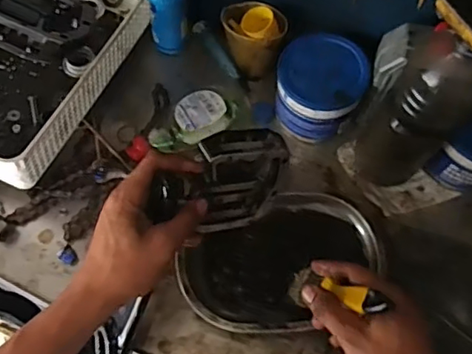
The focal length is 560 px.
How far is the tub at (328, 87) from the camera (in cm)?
68.4
